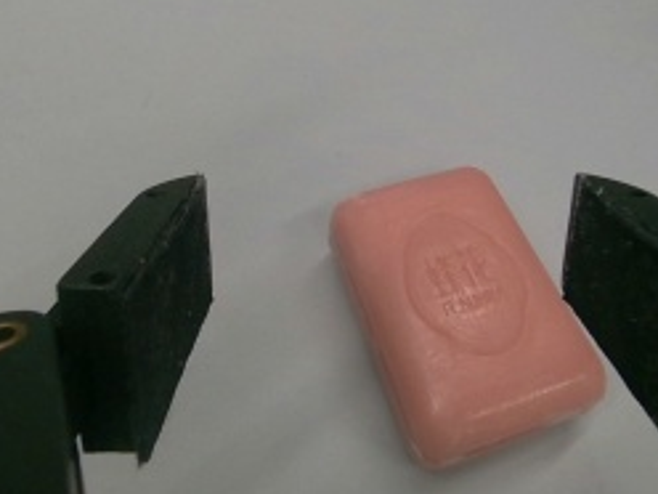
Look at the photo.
Q: teleop here, will the pink soap bar fit between the pads at 0.03 m open?
a) No
b) Yes
A: a
Q: Estimate the physical length of the pink soap bar from the picture.
a) 0.150 m
b) 0.073 m
A: b
